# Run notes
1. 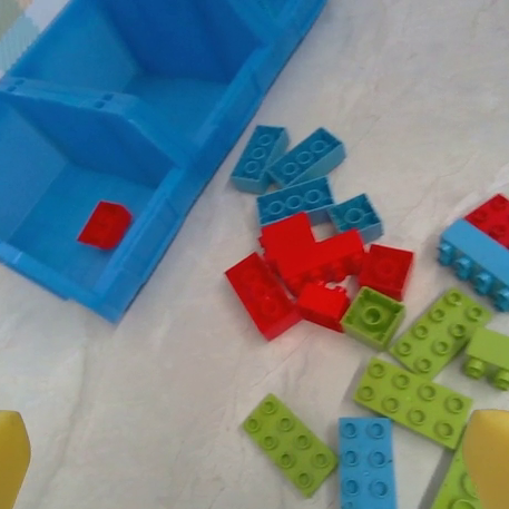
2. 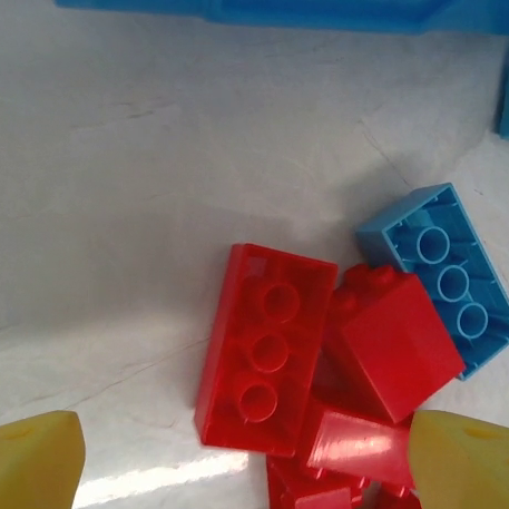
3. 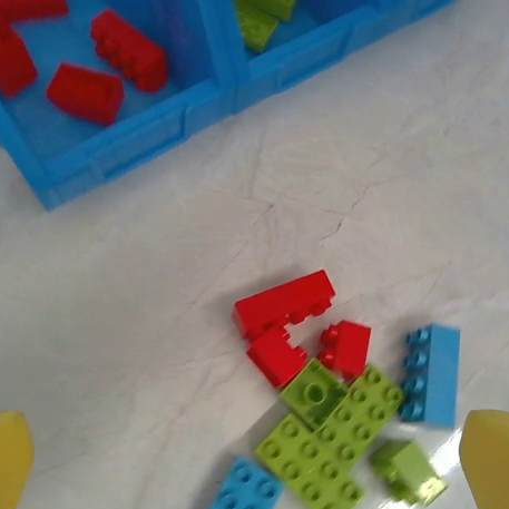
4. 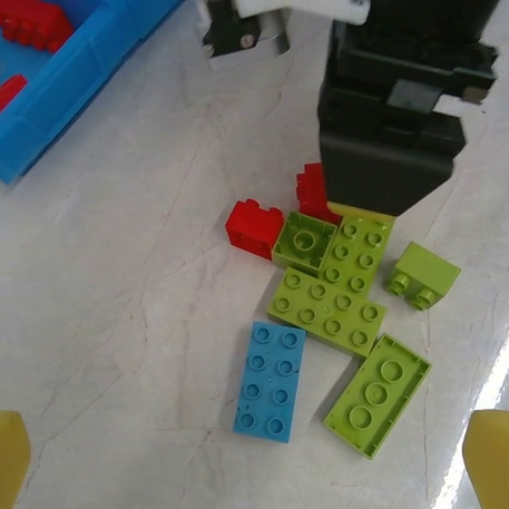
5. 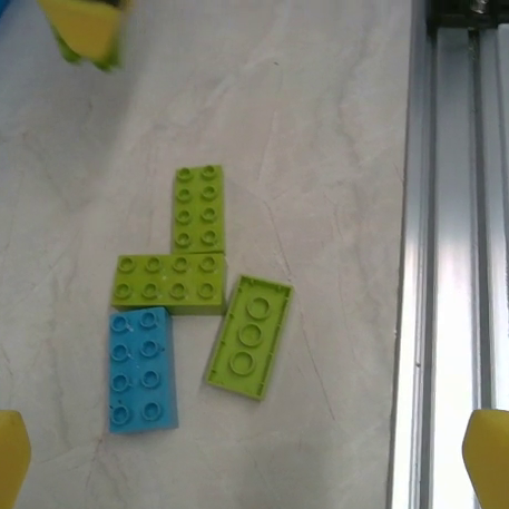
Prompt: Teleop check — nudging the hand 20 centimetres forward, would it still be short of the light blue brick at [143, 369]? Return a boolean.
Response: False

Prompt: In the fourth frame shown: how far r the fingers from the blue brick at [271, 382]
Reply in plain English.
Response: Distance from the fingertips to the blue brick at [271, 382]: 15.8 centimetres.

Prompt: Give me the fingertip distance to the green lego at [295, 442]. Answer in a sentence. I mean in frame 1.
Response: The green lego at [295, 442] sits 20.7 centimetres from the gripper's fingertips.

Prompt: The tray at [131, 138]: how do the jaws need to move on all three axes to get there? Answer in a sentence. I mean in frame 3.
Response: Using the gripper's own axes, the move from the fingertips to the tray at [131, 138] is 7.1 centimetres to the left, 2.4 centimetres up and 22.3 centimetres forward.

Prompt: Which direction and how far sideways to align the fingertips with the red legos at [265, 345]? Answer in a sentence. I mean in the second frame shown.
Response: Compared with the fingertips, the red legos at [265, 345] sits off to the side by 0.7 centimetres to the right.

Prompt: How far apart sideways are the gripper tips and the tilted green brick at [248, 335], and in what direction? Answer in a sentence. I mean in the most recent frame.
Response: Lining my fingers up with the tilted green brick at [248, 335] takes a sideways move of 0.3 centimetres to the right.

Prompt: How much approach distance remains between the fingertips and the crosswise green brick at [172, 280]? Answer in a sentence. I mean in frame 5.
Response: The fingertips would come level with the crosswise green brick at [172, 280] after a forward move of 15.3 centimetres.

